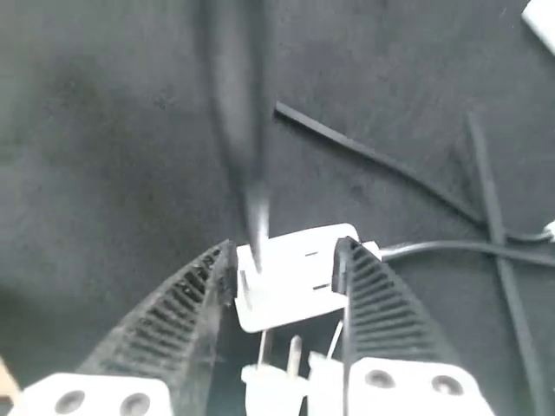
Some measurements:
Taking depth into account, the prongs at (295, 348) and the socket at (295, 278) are 0.03 meters apart.
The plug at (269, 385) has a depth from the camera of 0.14 meters.
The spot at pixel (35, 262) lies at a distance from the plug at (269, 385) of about 0.10 meters.
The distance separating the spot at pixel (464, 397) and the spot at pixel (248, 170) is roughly 0.12 meters.
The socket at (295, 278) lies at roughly 0.14 meters from the camera.
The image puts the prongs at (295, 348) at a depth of 0.15 meters.
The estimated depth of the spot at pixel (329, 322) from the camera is 0.15 meters.
